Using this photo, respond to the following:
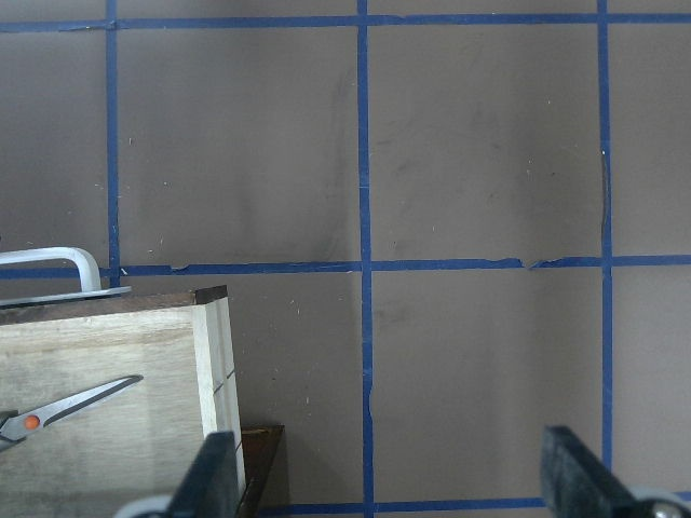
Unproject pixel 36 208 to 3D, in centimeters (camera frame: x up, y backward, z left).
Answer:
(5.0, -48.3, 30.0)

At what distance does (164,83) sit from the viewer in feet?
1.584

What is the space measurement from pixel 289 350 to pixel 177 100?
0.265 meters

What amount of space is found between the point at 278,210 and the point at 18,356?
9.57 inches

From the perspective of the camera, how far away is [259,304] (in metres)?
0.489

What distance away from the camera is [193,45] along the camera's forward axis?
1.583 feet

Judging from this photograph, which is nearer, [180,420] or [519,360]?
[180,420]

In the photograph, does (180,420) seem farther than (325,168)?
No

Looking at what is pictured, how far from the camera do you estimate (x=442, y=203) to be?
49.1 centimetres

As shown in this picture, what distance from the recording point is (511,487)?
497mm

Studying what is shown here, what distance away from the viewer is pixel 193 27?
1.580 ft

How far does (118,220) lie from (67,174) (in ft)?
0.217

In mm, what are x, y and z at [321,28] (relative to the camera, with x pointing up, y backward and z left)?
(225, -484, 25)

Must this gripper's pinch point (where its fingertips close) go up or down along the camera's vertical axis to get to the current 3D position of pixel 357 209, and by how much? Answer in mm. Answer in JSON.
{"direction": "up", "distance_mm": 107}

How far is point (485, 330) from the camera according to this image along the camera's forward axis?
19.45 inches

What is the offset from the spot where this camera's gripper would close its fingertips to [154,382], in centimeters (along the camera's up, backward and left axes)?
(-3.2, -20.8, 15.3)

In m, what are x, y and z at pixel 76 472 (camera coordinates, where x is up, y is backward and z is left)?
(-0.153, -0.362, 0.196)

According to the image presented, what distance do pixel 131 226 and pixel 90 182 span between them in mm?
57

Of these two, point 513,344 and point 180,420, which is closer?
point 180,420

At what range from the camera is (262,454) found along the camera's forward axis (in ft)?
1.356

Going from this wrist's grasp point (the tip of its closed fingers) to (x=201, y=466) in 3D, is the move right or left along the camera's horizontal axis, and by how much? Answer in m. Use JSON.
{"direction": "left", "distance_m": 0.048}

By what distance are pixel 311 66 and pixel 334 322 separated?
0.250m

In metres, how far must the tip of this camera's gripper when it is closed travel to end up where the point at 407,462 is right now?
0.366

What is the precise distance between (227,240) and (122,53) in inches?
8.09

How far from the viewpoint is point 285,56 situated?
0.484 meters
